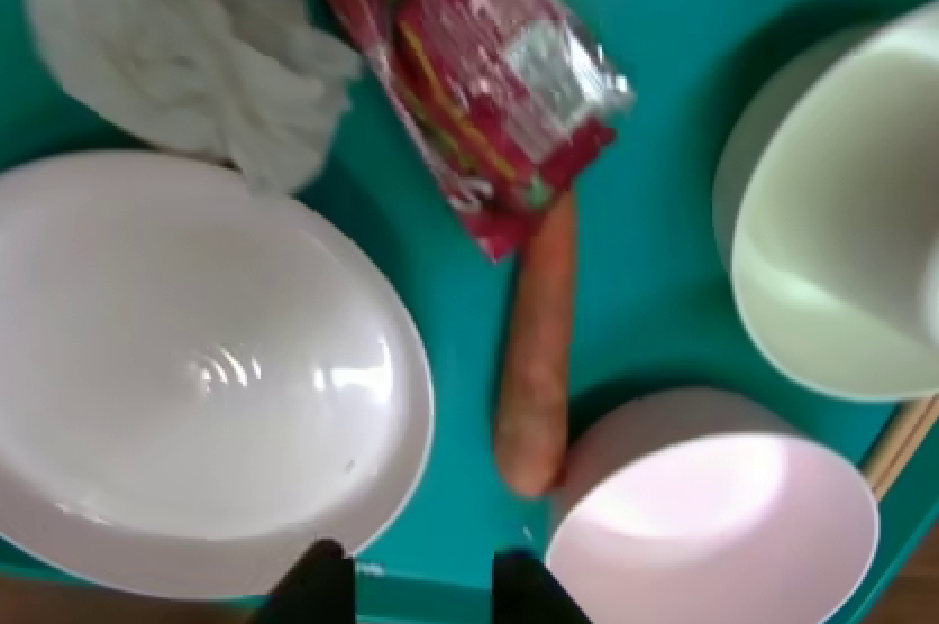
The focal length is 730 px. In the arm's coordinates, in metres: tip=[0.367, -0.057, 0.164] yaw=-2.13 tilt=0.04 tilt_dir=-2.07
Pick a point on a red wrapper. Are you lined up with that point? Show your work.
Red wrapper: at (499, 79)
Where the gripper would land: (403, 204)
Error right in the picture ≈ 0.028 m
Error up in the picture ≈ 0.042 m
Picture right, in the arm's axes = (cos(yaw), sin(yaw)) = (cos(-2.13), sin(-2.13)) = (-0.531, -0.848)
Picture up, in the arm's axes = (-sin(yaw), cos(yaw)) = (0.848, -0.531)
Move = error right · picture right + error up · picture up = 0.028 · (-0.531, -0.848) + 0.042 · (0.848, -0.531) = (0.021, -0.046) m
Goal = tip + move = (0.367, -0.057) + (0.021, -0.046) = (0.388, -0.103) m
Distance to move = √(0.021² + (-0.046)²) = 0.051 m
Lined up (within 0.02 m)? 0.051 ≥ 0.02, so no
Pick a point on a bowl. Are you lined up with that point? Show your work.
Bowl: at (719, 521)
Where the gripper would land: (403, 204)
Error right in the picture ≈ 0.136 m
Error up in the picture ≈ -0.142 m
Picture right, in the arm's axes = (cos(yaw), sin(yaw)) = (cos(-2.13), sin(-2.13)) = (-0.531, -0.848)
Picture up, in the arm's axes = (-sin(yaw), cos(yaw)) = (0.848, -0.531)
Move = error right · picture right + error up · picture up = 0.136 · (-0.531, -0.848) + (-0.142) · (0.848, -0.531) = (-0.193, -0.040) m
Goal = tip + move = (0.367, -0.057) + (-0.193, -0.040) = (0.174, -0.097) m
Distance to move = √((-0.193)² + (-0.040)²) = 0.197 m
Lined up (within 0.02 m)? 0.197 ≥ 0.02, so no
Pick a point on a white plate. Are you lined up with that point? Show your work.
White plate: at (160, 382)
Where the gripper would land: (403, 204)
Error right in the picture ≈ -0.090 m
Error up in the picture ≈ -0.069 m
Picture right, in the arm's axes = (cos(yaw), sin(yaw)) = (cos(-2.13), sin(-2.13)) = (-0.531, -0.848)
Picture up, in the arm's axes = (-sin(yaw), cos(yaw)) = (0.848, -0.531)
Move = error right · picture right + error up · picture up = -0.090 · (-0.531, -0.848) + (-0.069) · (0.848, -0.531) = (-0.011, 0.113) m
Goal = tip + move = (0.367, -0.057) + (-0.011, 0.113) = (0.356, 0.056) m
Distance to move = √((-0.011)² + 0.113²) = 0.114 m
Lined up (within 0.02 m)? 0.114 ≥ 0.02, so no
